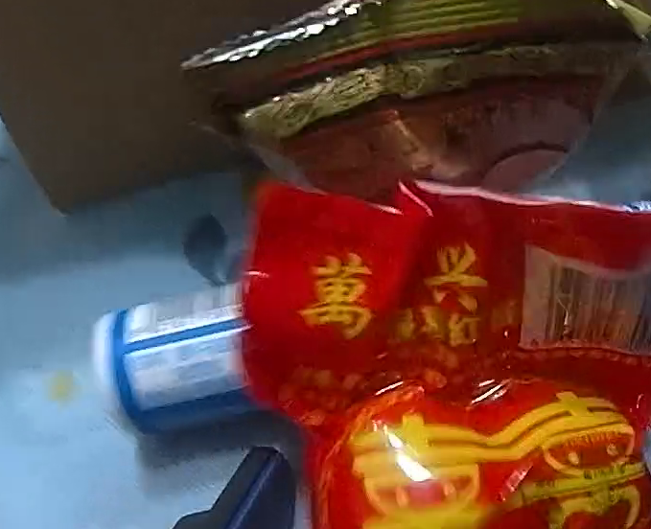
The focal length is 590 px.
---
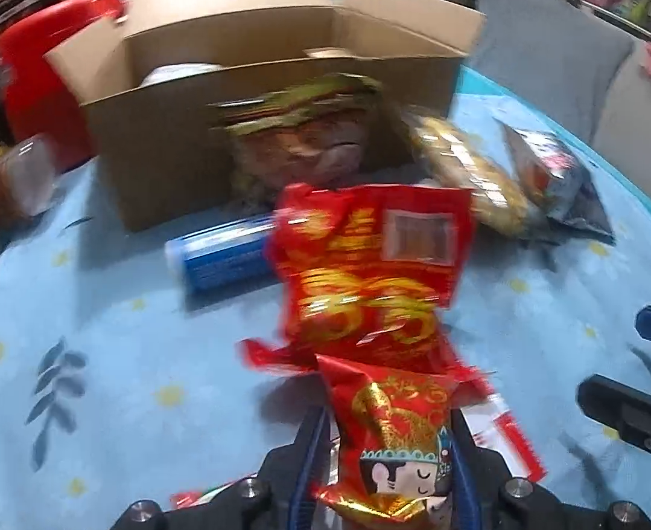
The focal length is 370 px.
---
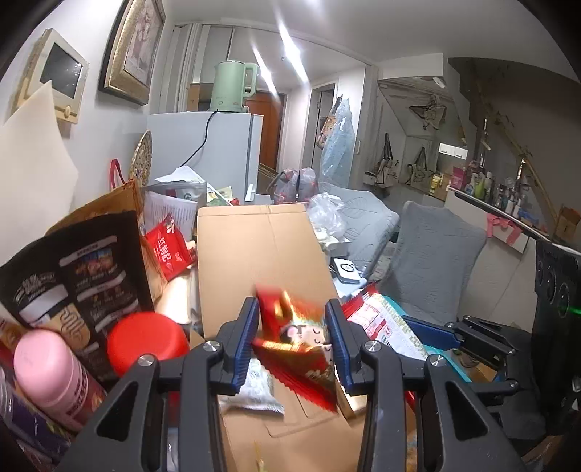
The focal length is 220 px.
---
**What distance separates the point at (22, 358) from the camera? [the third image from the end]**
It's 14.7 centimetres away.

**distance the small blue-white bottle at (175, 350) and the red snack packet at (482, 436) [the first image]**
About 6.1 centimetres apart.

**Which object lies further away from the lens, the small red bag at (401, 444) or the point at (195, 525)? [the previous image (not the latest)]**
It's the small red bag at (401, 444).

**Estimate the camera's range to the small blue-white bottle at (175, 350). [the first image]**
Depth: 11.4 centimetres.

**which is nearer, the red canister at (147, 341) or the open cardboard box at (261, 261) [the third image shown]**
Looks like the red canister.

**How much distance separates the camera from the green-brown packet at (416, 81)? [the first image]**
That's 9.8 centimetres.

